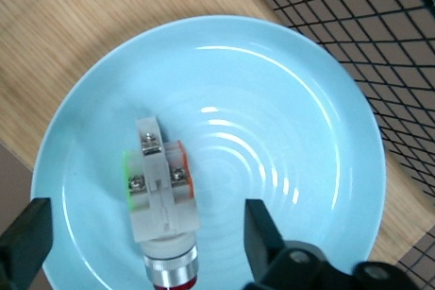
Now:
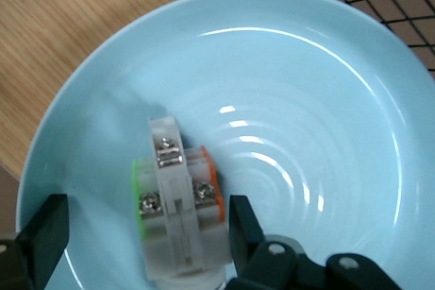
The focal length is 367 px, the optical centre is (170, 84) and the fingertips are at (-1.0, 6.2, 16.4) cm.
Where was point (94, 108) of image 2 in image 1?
[92, 109]
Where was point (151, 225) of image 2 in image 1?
[137, 199]
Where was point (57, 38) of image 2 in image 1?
[62, 53]
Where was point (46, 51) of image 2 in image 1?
[53, 64]
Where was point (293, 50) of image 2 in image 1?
[252, 64]
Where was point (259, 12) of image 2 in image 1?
[223, 34]
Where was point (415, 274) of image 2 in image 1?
[349, 242]
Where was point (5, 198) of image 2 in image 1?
[15, 184]
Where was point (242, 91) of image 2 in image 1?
[211, 96]
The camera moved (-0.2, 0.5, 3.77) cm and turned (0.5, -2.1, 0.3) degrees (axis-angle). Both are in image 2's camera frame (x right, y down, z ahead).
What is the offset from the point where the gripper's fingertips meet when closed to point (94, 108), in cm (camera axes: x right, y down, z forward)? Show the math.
Same point in image 1: (92, 109)
Lens distortion: small
With the camera's turn undone = (92, 109) rotated by (-0.5, 2.1, -0.3) degrees = (106, 112)
Shift in x = 106 − 94 = 12 px
Pixels from centre = 106 − 170 = -64 px
Depth = (focal length × move right − pixels from centre × move ahead) / shift = (367 × (-0.2) − (-64) × 3.77) / 12 = (-73.4 − (-241.28)) / 12 = 167.88 / 12 = 14.0 cm
Right of the camera = (x − centre x) × depth / focal length = (94 − 170) × 14.0 / 367 = -2.9 cm
Down from the camera = (y − centre y) × depth / focal length = (108 − 84) × 14.0 / 367 = 0.9 cm
From the fingertips = (right, down, depth) − fingertips = (-2.9, 0.9, 14.0) − (-1.0, 6.2, 16.4) = (-1.9, -5.3, -2.4) cm
Between the fingers? no
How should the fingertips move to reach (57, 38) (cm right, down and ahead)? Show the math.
Same point in image 1: (62, 53)
Lens distortion: small
With the camera's turn undone = (62, 53) rotated by (-0.5, 2.1, -0.3) degrees = (76, 57)
Shift in x = 76 − 57 = 19 px
Pixels from centre = 76 − 170 = -94 px
Depth = (focal length × move right − pixels from centre × move ahead) / shift = (367 × (-0.2) − (-94) × 3.77) / 19 = (-73.4 − (-354.38)) / 19 = 280.98 / 19 = 14.8 cm
Right of the camera = (x − centre x) × depth / focal length = (57 − 170) × 14.8 / 367 = -4.6 cm
Down from the camera = (y − centre y) × depth / focal length = (38 − 84) × 14.8 / 367 = -1.9 cm
From the fingertips = (right, down, depth) − fingertips = (-4.6, -1.9, 14.8) − (-1.0, 6.2, 16.4) = (-3.6, -8.1, -1.6) cm
Between the fingers? no
